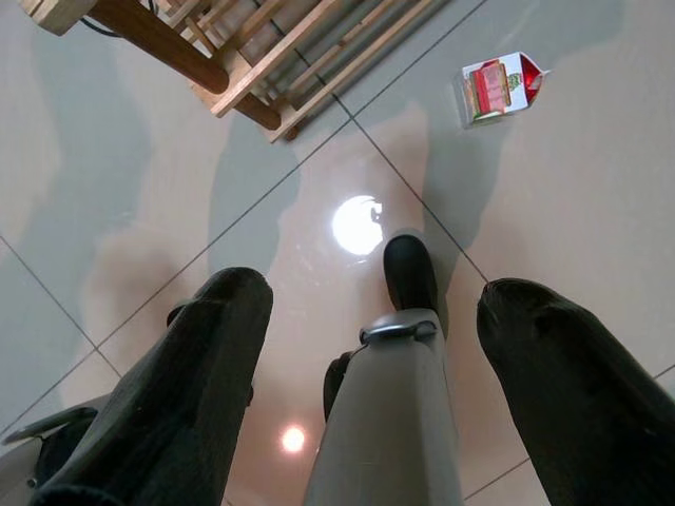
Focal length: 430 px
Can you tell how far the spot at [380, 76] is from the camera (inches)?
24.3
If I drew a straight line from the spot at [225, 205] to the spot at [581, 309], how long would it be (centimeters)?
65.7
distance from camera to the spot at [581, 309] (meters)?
0.076
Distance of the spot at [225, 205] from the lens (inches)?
27.0
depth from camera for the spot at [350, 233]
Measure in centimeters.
67.0
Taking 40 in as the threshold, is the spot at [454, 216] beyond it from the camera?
no
